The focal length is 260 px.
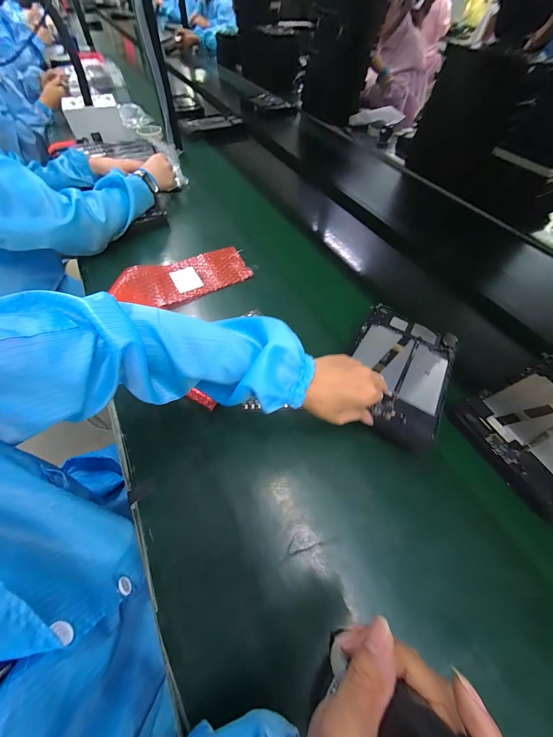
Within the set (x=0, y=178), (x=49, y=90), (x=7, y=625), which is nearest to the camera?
(x=7, y=625)

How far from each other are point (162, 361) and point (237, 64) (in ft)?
6.930

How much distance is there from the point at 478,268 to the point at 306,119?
3.182 feet

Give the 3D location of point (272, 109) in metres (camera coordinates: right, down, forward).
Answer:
(-0.017, -1.137, 1.149)

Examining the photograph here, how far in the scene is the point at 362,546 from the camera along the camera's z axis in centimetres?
30.2

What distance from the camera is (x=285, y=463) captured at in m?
0.364

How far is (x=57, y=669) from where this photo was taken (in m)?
0.187

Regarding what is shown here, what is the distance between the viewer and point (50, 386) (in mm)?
214

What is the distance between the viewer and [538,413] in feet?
1.258

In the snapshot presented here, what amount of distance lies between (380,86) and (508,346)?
1.375 metres

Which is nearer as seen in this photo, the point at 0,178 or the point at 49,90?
the point at 0,178

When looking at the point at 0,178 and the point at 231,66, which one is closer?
the point at 0,178

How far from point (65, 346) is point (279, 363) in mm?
188

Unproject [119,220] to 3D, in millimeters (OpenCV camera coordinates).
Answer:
(-341, -321, 570)

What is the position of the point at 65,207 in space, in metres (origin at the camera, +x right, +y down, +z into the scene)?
(-0.396, -0.302, 0.492)

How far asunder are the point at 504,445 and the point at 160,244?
77.5 cm

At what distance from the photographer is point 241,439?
382mm

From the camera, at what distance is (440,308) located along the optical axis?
59.8cm

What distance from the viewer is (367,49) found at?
0.944m

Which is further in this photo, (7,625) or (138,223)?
(138,223)

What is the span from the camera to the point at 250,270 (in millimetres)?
548

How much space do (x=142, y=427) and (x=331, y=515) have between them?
0.288 meters

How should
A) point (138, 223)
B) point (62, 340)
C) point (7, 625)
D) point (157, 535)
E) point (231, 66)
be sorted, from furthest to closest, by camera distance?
point (231, 66)
point (138, 223)
point (157, 535)
point (62, 340)
point (7, 625)
